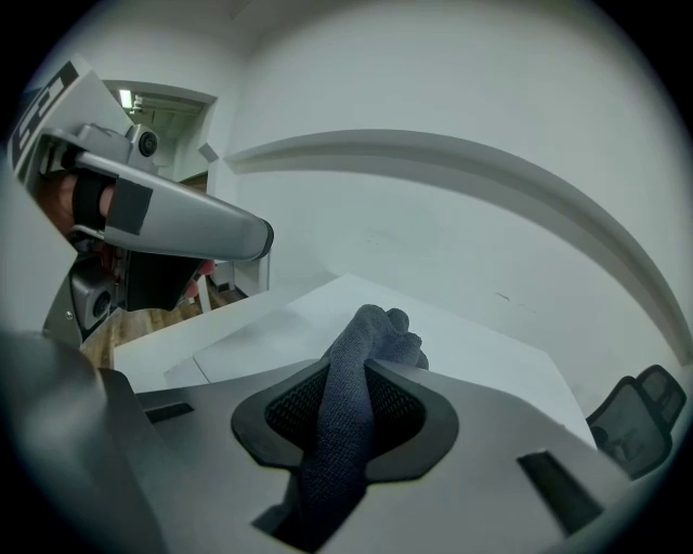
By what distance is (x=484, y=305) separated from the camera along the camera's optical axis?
0.57 metres

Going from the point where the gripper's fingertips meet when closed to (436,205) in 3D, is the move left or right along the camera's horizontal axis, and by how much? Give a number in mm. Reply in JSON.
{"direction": "right", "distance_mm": 378}

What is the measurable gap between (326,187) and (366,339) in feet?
2.99

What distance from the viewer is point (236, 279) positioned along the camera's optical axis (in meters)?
1.66

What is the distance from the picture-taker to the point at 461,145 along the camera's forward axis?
0.40 metres

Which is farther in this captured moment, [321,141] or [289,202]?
[289,202]

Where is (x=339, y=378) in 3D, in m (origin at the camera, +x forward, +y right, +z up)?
(0.090, -0.005, -0.061)

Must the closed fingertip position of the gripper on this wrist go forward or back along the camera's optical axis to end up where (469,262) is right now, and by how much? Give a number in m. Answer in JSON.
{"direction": "forward", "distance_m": 0.471}

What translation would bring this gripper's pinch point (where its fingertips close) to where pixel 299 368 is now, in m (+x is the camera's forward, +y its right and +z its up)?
(-0.020, -0.021, 0.000)

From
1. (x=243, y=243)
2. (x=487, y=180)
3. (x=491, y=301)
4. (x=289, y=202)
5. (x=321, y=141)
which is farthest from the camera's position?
(x=289, y=202)

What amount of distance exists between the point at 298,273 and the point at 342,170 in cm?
70.7

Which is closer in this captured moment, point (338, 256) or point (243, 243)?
point (243, 243)

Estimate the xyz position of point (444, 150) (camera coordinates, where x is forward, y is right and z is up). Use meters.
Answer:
(0.492, 0.386, 0.505)

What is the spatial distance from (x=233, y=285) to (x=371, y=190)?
1849mm

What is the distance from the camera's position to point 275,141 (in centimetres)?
74.7

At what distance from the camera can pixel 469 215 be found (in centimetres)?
53.6

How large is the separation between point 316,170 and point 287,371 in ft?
3.34

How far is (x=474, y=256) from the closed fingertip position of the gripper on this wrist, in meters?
0.71

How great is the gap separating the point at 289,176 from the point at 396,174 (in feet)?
2.30

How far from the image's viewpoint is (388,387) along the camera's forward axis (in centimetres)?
7.5

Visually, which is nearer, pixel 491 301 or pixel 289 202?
pixel 491 301

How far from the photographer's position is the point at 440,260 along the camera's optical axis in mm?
642

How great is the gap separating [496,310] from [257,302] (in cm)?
97.6

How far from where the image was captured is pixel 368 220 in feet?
2.50

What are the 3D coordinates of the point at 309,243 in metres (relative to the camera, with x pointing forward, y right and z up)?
(0.991, -0.237, 0.213)

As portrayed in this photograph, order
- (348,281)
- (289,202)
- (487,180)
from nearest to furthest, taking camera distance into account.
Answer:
(348,281), (487,180), (289,202)

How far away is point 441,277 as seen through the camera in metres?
0.66
